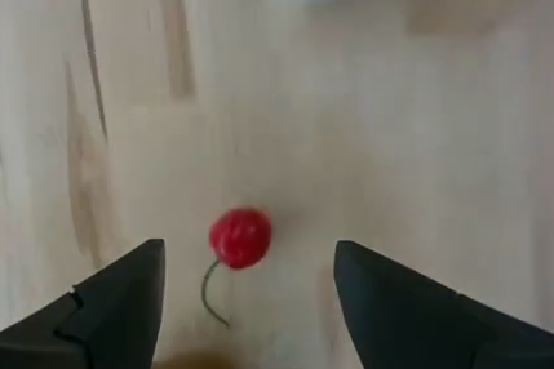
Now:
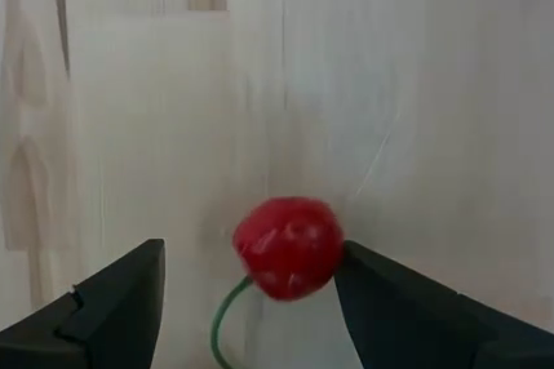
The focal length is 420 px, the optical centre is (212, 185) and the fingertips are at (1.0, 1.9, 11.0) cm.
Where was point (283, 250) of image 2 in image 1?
[236, 242]
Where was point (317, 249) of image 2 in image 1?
[256, 241]
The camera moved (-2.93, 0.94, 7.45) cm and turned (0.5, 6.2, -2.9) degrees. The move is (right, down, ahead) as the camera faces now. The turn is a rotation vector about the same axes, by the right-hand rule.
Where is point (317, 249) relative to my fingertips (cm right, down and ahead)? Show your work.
Same point in image 1: (256, 241)
Lens distortion: small
With the camera's turn undone = (256, 241) rotated by (-0.5, -6.2, 2.9) degrees = (207, 245)
Shift in x = 207 - 317 = -110 px
Pixels from centre = 207 - 212 = -5 px
Depth = (focal length * move right - pixels from centre * move ahead) / shift = (420 * (-2.93) - (-5) * 7.45) / (-110) = (-1230.6 - (-37.25)) / (-110) = -1193.35 / (-110) = 10.8 cm
Right of the camera = (x - centre x) * depth / focal length = (317 - 212) * 10.8 / 420 = 2.7 cm
Down from the camera = (y - centre y) * depth / focal length = (249 - 185) * 10.8 / 420 = 1.6 cm
Offset = (right, down, depth) - fingertips = (2.7, 1.6, 10.8) - (1.0, 1.9, 11.0) = (1.7, -0.3, -0.2) cm
Between the fingers? yes
